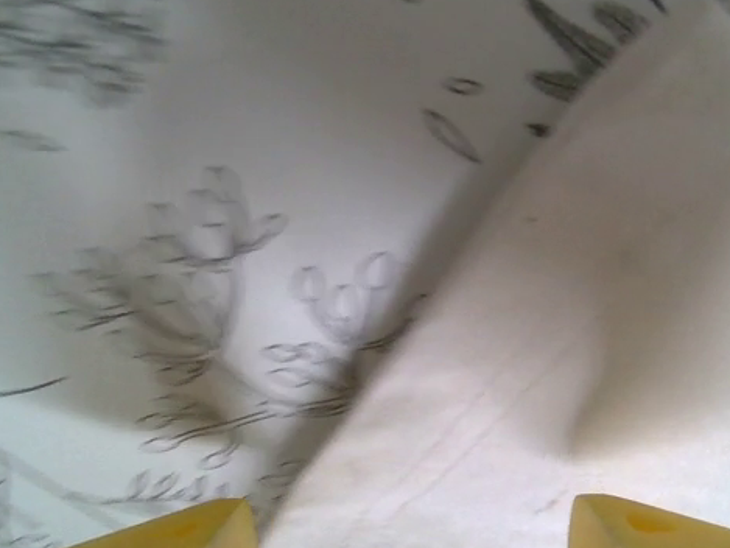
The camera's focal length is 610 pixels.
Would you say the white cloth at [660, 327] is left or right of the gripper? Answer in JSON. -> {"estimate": "right"}
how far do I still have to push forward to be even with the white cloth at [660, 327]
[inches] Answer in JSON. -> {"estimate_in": 0.5}
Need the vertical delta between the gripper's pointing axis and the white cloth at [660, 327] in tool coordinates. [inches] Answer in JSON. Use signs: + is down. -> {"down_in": -1.1}
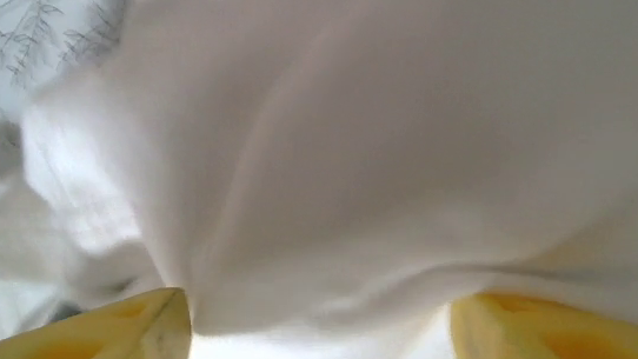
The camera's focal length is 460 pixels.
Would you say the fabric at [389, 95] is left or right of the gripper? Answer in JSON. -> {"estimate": "right"}
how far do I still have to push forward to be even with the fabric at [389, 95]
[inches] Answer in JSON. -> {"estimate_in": 0.8}
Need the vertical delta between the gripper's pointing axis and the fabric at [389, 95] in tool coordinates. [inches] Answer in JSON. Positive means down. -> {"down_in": -1.5}
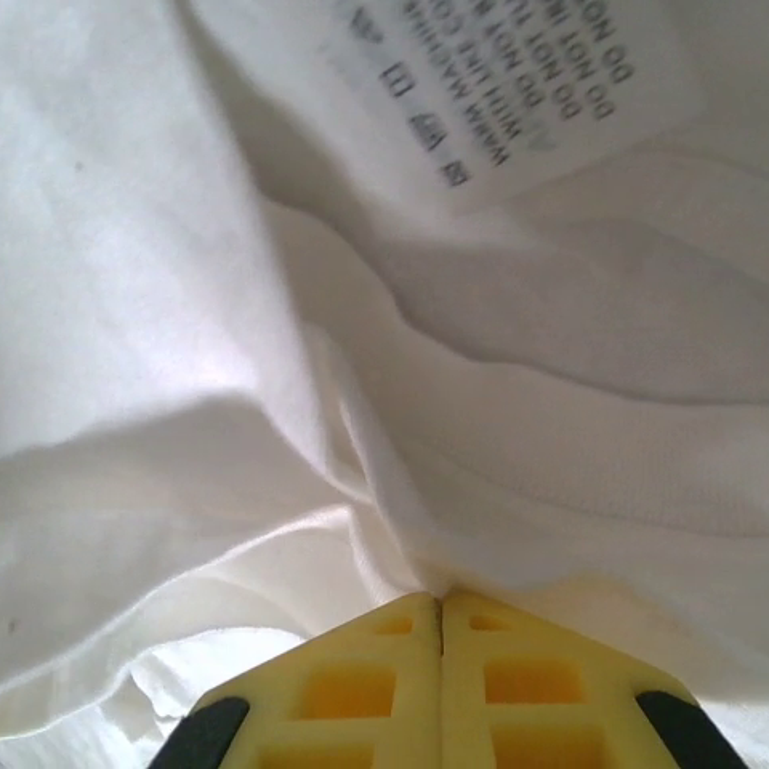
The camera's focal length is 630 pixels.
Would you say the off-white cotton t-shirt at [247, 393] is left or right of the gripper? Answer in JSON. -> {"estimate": "left"}
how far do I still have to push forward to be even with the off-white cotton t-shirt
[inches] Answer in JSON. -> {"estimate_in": 1.6}
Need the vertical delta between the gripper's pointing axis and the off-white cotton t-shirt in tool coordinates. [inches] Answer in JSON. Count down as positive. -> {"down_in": -0.7}
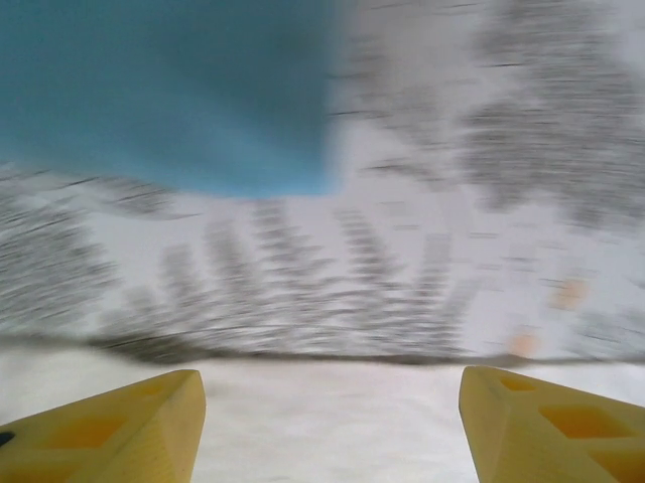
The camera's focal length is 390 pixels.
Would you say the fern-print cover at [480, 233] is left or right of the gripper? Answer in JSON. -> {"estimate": "right"}
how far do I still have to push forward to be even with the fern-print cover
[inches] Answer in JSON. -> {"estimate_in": 3.4}
